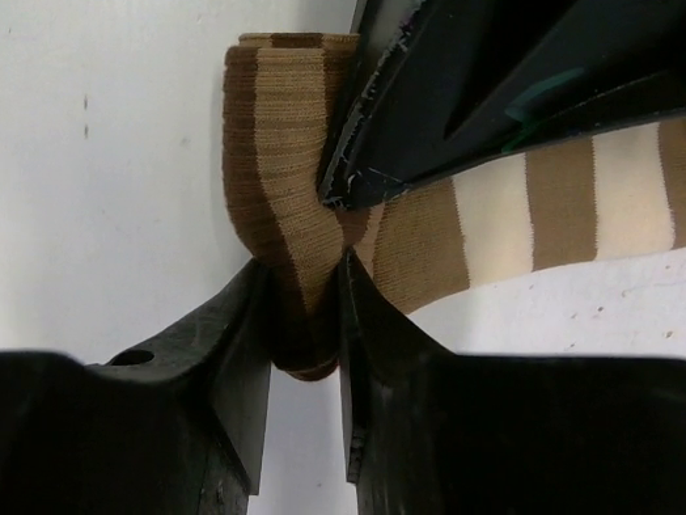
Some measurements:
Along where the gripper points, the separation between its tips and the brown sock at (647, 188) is 22 mm.
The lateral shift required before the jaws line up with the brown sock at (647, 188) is 104 mm to the right.
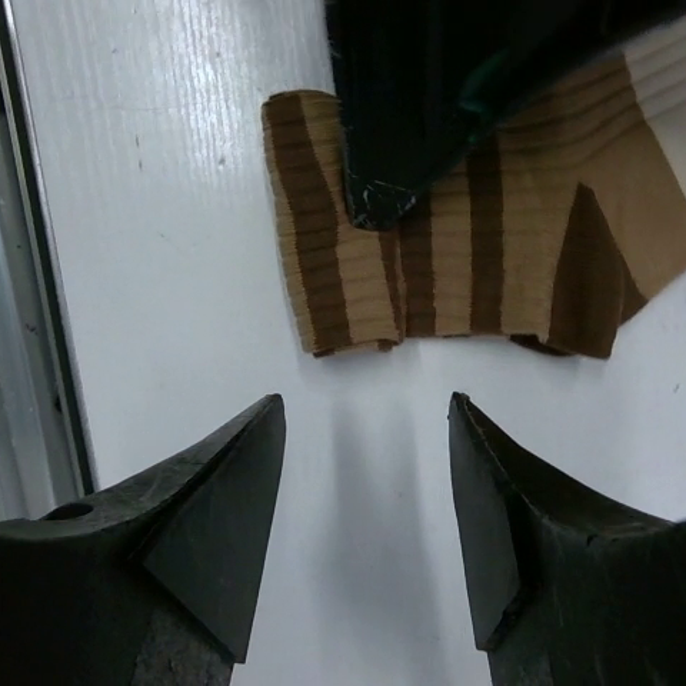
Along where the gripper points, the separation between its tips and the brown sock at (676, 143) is 96 mm.
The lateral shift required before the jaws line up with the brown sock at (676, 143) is 106 mm to the right.
